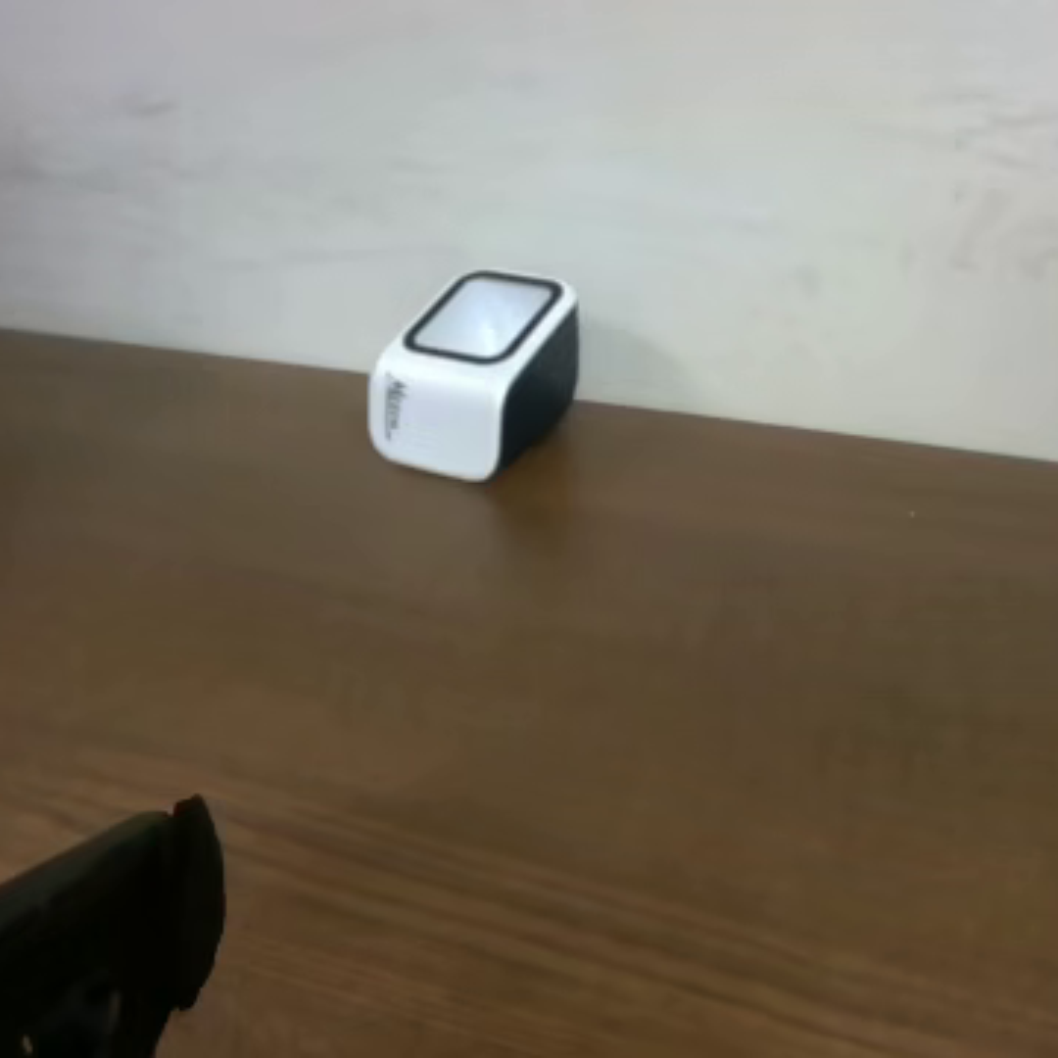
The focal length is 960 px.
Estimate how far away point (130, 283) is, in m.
0.710
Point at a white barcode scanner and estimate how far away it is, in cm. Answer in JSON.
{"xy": [474, 377], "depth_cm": 52.5}
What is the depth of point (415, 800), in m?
0.334
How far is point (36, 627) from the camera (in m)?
0.413
